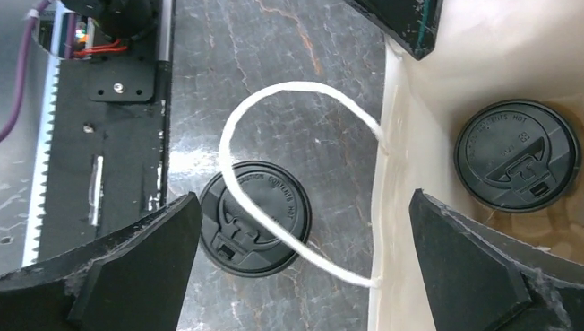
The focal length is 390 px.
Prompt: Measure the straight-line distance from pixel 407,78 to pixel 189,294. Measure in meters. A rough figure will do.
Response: Estimated: 0.30 m.

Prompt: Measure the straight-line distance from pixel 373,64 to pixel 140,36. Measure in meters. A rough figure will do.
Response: Estimated: 0.26 m.

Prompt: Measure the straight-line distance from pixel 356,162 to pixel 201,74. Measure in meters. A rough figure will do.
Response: Estimated: 0.20 m.

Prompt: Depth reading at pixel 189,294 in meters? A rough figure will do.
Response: Depth: 0.39 m.

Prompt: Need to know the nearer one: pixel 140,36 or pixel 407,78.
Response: Pixel 407,78 is nearer the lens.

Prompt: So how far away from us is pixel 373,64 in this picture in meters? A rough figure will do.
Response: Maybe 0.45 m.

